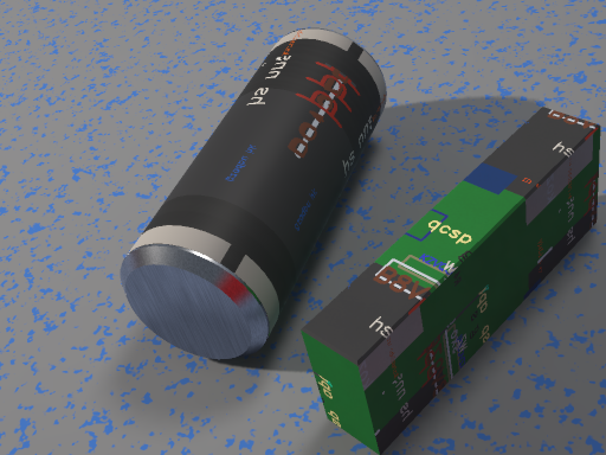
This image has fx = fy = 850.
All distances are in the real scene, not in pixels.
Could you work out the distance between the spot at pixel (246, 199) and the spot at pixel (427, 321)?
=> 72 mm
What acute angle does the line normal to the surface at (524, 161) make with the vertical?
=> 0 degrees
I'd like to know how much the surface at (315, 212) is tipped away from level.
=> 85 degrees
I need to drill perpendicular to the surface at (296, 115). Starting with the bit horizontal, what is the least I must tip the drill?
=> 61 degrees
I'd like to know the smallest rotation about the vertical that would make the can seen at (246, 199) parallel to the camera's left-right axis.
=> 68 degrees
